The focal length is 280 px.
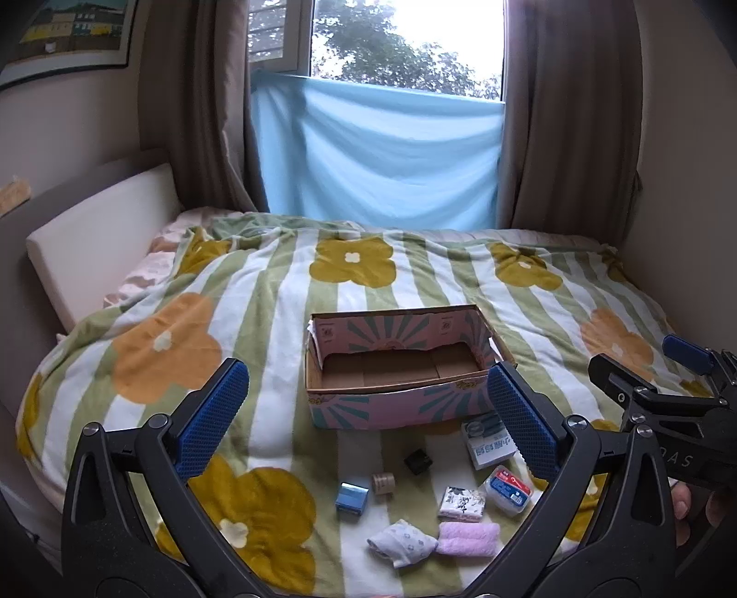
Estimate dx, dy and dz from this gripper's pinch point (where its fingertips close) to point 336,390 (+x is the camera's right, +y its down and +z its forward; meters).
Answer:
(-0.042, 0.107, 0.219)

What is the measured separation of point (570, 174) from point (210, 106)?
149.4cm

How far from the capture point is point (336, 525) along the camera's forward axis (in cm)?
27.9

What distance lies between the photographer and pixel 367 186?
1.20 meters

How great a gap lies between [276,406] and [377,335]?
227 mm

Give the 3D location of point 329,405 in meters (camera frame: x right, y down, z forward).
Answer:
(-0.056, 0.173, 0.369)

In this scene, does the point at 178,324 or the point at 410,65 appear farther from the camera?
the point at 410,65

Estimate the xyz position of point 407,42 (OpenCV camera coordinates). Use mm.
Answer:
(160, -1007, 872)

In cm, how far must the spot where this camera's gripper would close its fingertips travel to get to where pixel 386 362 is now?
41.3

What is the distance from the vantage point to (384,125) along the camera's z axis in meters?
1.05

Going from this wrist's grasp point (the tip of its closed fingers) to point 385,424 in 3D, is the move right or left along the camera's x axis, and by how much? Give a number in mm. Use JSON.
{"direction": "right", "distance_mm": 25}

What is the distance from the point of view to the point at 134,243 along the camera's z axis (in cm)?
65.6

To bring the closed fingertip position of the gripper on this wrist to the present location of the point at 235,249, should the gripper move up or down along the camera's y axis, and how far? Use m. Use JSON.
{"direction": "up", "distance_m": 0.135}

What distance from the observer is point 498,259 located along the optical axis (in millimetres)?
858

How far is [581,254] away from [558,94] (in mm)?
660

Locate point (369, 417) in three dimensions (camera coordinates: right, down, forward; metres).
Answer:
(0.000, 0.204, 0.391)

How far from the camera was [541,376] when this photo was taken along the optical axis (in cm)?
46.9

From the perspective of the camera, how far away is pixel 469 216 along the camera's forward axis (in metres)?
1.25

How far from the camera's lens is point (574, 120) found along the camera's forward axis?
80.1cm

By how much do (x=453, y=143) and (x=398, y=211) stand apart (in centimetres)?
39.8

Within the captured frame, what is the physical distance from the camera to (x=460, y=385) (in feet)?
1.25

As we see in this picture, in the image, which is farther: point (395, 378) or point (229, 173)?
point (229, 173)

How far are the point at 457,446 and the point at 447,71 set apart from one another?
1.30 m

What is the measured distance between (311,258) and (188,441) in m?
0.80

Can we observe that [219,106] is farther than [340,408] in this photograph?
Yes

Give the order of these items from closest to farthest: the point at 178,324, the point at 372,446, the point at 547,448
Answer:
the point at 547,448 < the point at 372,446 < the point at 178,324

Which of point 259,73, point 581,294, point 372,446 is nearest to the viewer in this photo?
point 372,446
